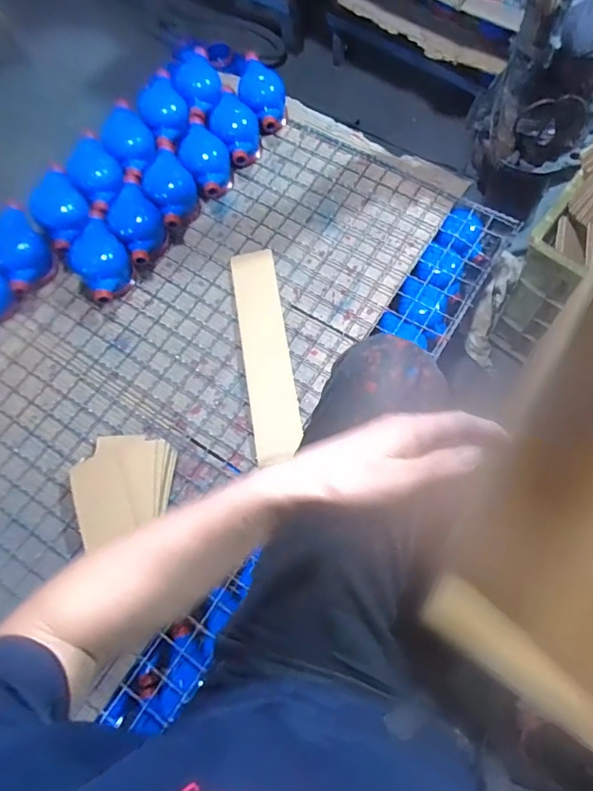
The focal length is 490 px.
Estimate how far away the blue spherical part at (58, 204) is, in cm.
79.2
